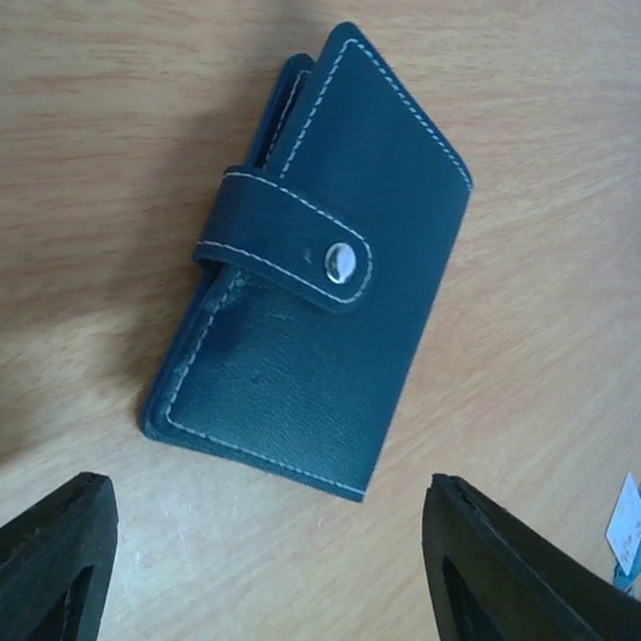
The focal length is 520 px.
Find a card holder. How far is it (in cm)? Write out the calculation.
Position in the image: (325, 246)
Opposite edges: (248, 462), (388, 67)
Span in pixels = √((388 - 248)² + (462 - 67)²) = 419 px
True span ≈ 10.3 cm
Distance from the camera = focal length · true span / span in pixels = 520 · 10.3 / 419 = 12.8 cm
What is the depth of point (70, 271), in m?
0.11
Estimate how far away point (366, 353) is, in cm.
13.9
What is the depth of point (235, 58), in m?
0.12
